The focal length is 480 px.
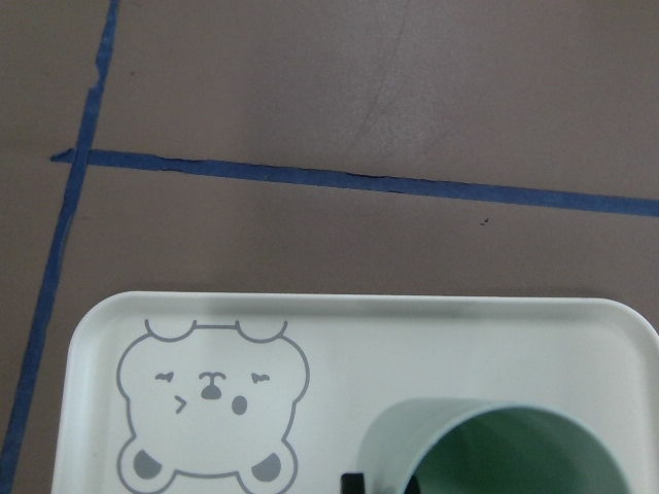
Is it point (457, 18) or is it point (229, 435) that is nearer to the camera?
point (229, 435)

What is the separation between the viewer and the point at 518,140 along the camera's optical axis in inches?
11.08

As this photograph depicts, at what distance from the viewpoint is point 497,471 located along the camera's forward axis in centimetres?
21.5

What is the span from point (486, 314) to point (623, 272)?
0.08 meters

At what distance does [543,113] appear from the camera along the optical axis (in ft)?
0.93

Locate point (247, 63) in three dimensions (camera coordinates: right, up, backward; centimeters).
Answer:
(-5.2, 11.3, -29.5)

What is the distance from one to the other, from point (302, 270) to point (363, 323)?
45 mm

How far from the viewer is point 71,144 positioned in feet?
0.94

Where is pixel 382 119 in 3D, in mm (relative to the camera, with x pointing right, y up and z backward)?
(31, 75, -286)

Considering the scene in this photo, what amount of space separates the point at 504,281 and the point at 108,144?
24.4cm

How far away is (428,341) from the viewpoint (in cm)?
25.6

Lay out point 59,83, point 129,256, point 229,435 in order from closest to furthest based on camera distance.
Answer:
point 229,435 → point 129,256 → point 59,83

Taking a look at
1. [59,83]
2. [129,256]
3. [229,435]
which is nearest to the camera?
[229,435]

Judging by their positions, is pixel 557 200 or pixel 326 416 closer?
pixel 326 416

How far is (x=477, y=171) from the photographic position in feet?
0.91

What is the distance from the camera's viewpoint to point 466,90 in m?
0.29

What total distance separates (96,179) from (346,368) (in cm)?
18.2

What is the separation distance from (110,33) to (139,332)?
7.49 inches

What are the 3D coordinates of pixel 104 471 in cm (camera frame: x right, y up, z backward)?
(-11.6, -11.6, -24.3)

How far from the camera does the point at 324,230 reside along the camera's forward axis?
272 millimetres

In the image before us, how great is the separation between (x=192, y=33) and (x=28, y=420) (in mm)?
243

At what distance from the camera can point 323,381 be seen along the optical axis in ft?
0.83
